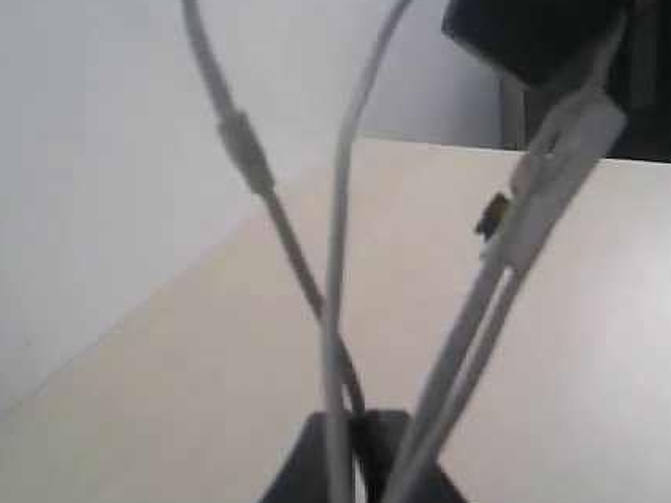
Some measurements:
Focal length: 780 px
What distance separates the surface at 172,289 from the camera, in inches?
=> 32.6 inches
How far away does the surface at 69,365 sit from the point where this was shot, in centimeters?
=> 73.8 centimeters
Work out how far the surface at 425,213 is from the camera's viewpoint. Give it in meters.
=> 0.880 meters
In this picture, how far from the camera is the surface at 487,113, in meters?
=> 1.516 meters
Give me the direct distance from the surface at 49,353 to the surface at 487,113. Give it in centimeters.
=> 103.6 centimeters
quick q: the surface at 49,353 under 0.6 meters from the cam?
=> nope
